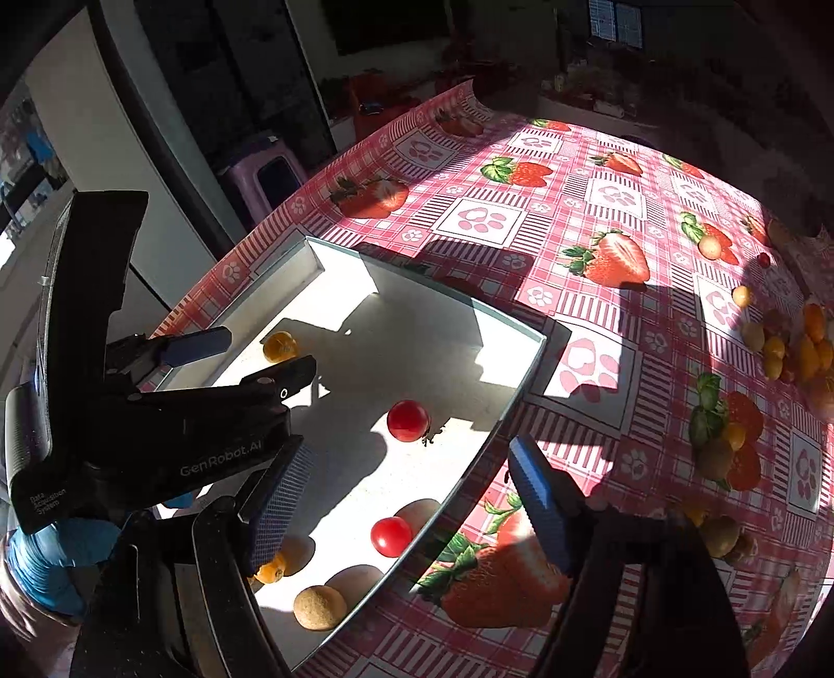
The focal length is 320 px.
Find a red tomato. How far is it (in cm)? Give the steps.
Position in the image: (408, 420)
Edges: (386, 419), (430, 423)
Apparent size = sqrt((430 - 386)^2 + (423 - 419)^2) = 44 px
Actual size: about 2.3 cm
Distance from the camera = focal length * actual size / apparent size = 320 * 2.3 / 44 = 16.7 cm
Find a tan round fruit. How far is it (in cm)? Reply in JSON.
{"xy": [319, 608], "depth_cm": 11.4}
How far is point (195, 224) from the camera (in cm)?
93.7
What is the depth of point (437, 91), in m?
2.15
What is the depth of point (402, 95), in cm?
155.1
